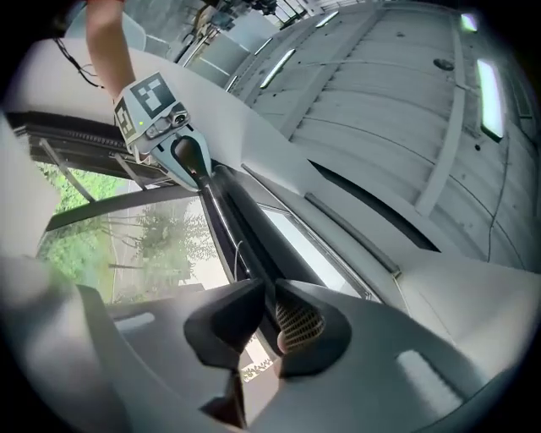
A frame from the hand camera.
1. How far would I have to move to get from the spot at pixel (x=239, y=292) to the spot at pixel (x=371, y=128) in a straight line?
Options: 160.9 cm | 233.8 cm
160.9 cm
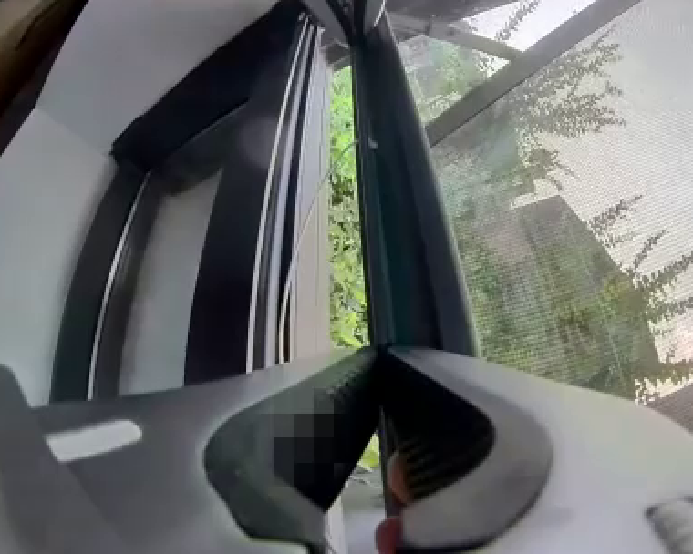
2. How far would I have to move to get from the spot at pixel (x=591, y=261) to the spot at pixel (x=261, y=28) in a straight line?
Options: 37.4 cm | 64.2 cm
64.2 cm
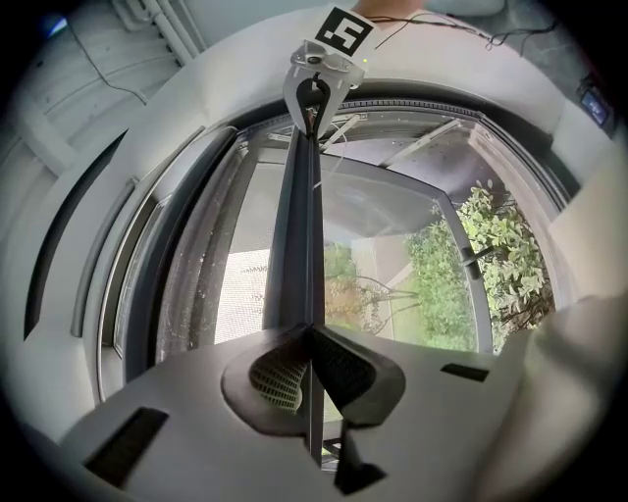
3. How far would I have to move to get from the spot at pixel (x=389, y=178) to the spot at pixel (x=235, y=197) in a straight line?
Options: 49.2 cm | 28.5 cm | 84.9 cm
49.2 cm
